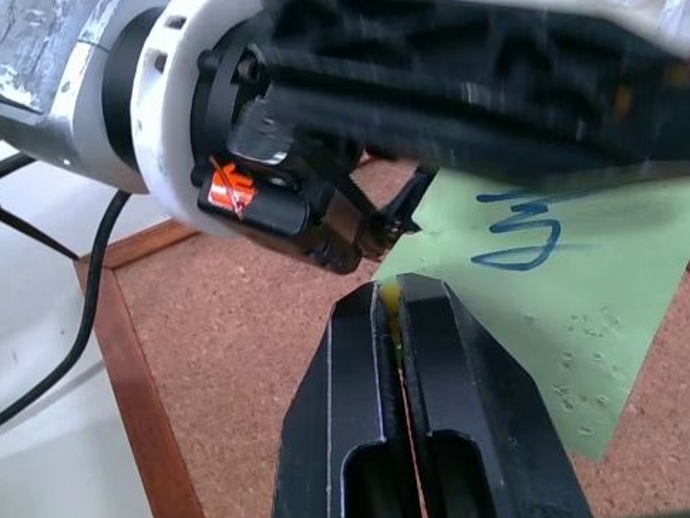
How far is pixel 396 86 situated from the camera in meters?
0.097

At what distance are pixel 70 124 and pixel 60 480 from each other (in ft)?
0.560

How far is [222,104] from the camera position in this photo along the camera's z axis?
0.115 m

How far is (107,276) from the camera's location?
11.72 inches

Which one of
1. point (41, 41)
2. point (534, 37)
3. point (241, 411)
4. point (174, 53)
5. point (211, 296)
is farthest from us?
point (211, 296)

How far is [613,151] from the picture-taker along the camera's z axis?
0.294 ft

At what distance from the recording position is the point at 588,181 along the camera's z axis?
0.314ft

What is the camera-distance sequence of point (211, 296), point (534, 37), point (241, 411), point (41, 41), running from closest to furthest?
point (534, 37), point (41, 41), point (241, 411), point (211, 296)

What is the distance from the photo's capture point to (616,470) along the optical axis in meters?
0.224

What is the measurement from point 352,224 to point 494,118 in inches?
1.70

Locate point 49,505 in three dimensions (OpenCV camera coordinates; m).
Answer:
(-0.123, 0.103, 0.227)

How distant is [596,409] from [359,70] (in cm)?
7.1

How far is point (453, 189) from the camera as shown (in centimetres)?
12.8

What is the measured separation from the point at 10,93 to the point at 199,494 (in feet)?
0.539

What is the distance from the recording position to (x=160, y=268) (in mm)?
303

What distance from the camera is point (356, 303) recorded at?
0.101 m

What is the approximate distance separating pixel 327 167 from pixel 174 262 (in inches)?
8.40

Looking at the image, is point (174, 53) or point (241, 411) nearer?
point (174, 53)

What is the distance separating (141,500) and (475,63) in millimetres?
217

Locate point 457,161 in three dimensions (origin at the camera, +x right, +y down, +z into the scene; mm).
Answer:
(20, -17, 99)

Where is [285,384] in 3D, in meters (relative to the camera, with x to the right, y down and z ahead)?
(-0.027, 0.058, 0.255)

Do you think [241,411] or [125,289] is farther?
[125,289]

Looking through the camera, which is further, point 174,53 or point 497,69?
point 174,53
